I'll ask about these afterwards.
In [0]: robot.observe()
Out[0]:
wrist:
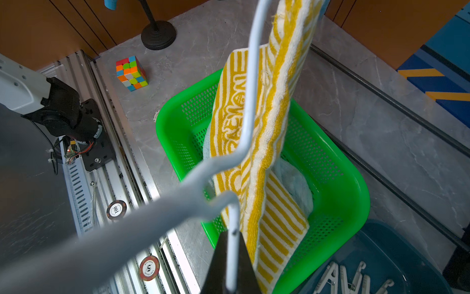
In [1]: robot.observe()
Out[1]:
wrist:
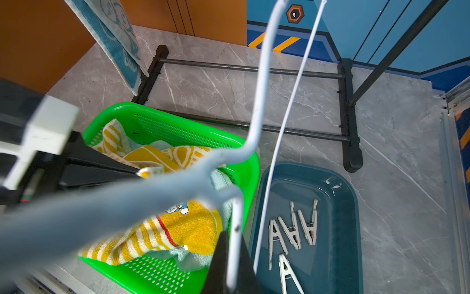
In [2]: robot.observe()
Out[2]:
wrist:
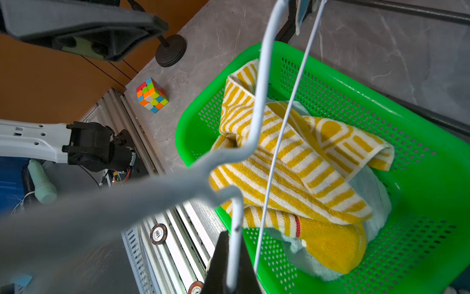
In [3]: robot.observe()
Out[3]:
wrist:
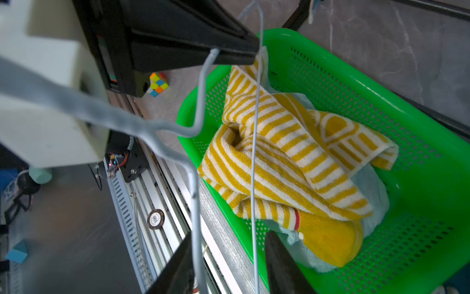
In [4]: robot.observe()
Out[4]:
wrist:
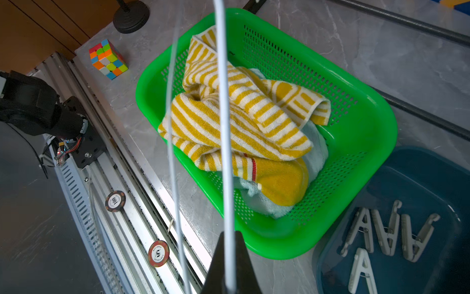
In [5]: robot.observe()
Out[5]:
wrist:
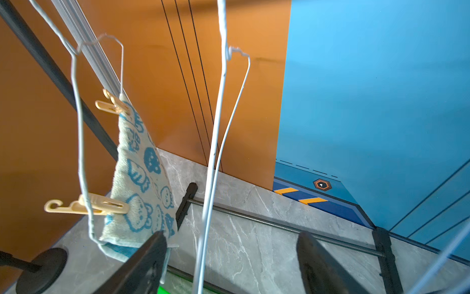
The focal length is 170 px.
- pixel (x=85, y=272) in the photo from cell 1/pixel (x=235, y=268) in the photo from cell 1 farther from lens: Pixel (x=85, y=272) in the photo from cell 1
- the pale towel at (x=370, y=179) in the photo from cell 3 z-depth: 265 millimeters
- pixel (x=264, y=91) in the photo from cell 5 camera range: 384 millimeters
